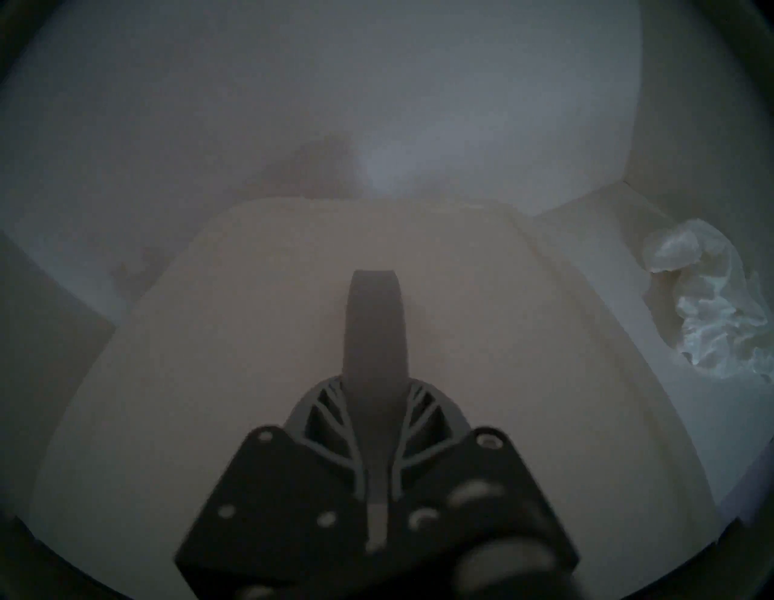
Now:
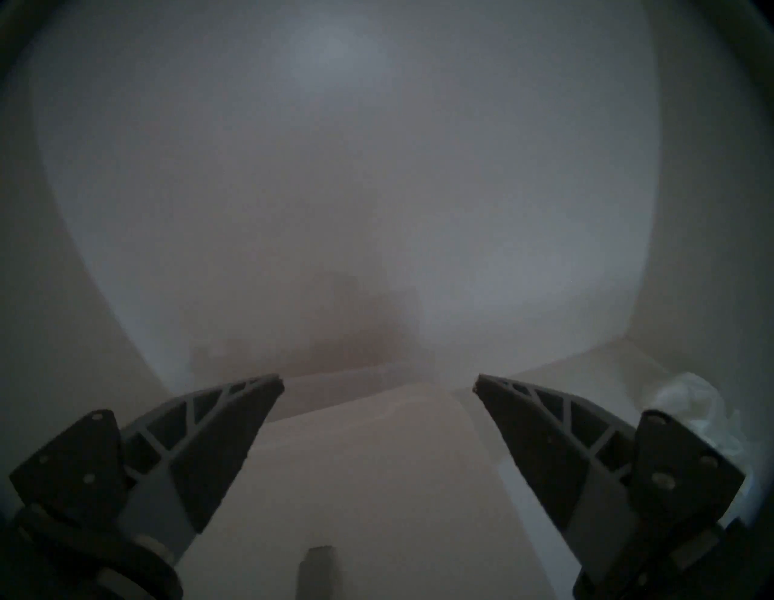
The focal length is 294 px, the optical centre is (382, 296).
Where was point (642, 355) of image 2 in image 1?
[641, 200]
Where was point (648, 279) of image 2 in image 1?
[645, 107]
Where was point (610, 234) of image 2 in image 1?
[594, 45]
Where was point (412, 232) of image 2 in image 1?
[317, 51]
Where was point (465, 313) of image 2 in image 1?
[418, 161]
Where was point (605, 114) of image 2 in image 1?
out of view
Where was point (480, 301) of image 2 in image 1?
[435, 142]
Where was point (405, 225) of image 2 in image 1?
[304, 44]
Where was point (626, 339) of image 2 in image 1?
[622, 183]
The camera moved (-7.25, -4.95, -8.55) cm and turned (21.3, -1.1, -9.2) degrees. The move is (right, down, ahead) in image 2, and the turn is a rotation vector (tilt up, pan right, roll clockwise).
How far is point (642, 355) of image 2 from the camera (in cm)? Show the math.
In image 1: (641, 200)
Lens distortion: too large to triangulate
Depth ≈ 56.0 cm
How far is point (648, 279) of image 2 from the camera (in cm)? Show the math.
In image 1: (645, 107)
Lens distortion: too large to triangulate
Depth ≈ 52.4 cm
